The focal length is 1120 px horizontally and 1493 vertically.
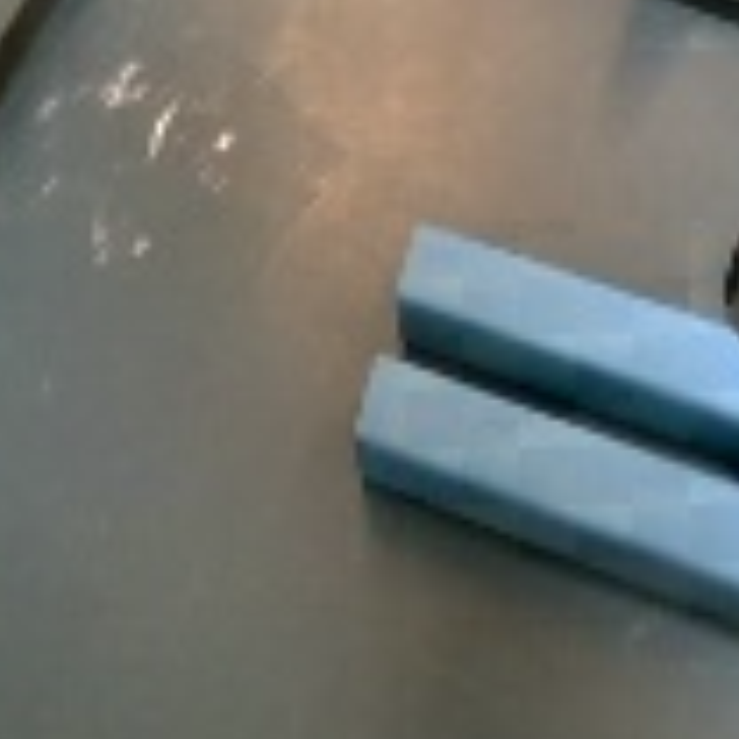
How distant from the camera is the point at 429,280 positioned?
0.227m

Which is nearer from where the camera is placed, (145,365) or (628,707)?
(628,707)

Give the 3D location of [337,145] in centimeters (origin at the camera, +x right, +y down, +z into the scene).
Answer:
(-0.7, -4.0, 26.0)

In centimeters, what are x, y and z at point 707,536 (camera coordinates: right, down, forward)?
(6.2, 2.3, 20.3)

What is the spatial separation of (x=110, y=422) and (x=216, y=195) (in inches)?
1.84

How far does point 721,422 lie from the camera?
21.3 cm

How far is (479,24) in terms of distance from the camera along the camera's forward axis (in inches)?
10.63

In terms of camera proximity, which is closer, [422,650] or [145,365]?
[422,650]

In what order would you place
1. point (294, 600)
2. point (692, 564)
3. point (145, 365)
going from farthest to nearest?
point (145, 365), point (294, 600), point (692, 564)

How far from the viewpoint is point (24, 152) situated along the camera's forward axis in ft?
0.876

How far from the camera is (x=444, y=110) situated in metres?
0.262

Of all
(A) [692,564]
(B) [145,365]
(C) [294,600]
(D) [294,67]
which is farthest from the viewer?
(D) [294,67]

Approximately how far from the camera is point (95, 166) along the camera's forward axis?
0.264m

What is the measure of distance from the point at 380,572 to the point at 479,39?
10.4 centimetres

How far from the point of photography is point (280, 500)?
230mm

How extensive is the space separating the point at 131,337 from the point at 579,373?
0.319 feet

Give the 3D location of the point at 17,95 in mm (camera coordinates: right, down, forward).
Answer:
(-86, -50, 274)

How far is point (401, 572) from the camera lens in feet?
0.730

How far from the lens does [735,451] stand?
21.7 centimetres

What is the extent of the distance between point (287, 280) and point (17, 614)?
0.246ft

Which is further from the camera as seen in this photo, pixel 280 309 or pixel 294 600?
pixel 280 309

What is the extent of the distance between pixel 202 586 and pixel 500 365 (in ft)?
0.223

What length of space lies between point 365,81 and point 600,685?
0.120 meters
